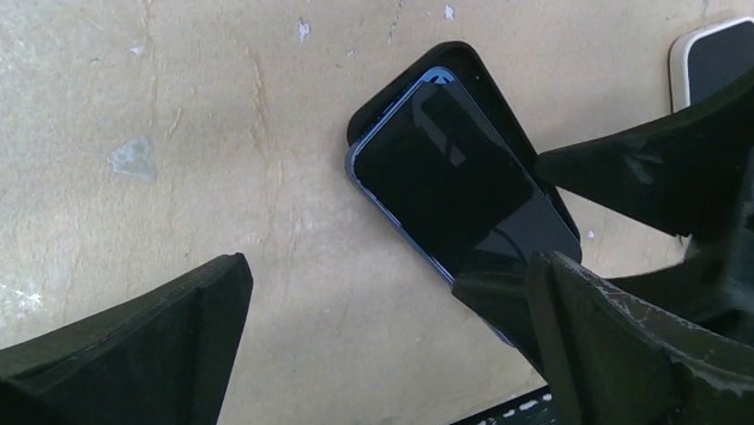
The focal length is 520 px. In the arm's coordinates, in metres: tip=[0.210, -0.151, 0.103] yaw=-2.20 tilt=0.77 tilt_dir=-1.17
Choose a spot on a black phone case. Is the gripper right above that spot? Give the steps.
Black phone case: pixel (453, 55)
Spot straight below the gripper: (305, 194)
Error right in the picture: about 0.068 m
Error up in the picture: about 0.061 m
Picture right, in the arm's axes = (cos(yaw), sin(yaw)) = (cos(-2.20), sin(-2.20)) = (-0.589, -0.808)
Picture up, in the arm's axes = (-sin(yaw), cos(yaw)) = (0.808, -0.589)
Move = error right * picture right + error up * picture up = 0.068 * (-0.589, -0.808) + 0.061 * (0.808, -0.589) = (0.009, -0.091) m
Target = tip + move = (0.210, -0.151) + (0.009, -0.091) = (0.219, -0.242) m
Distance to move = sqrt(0.009^2 + (-0.091)^2) = 0.091 m
Lined up (within 0.02 m)? 0.091 >= 0.02, so no
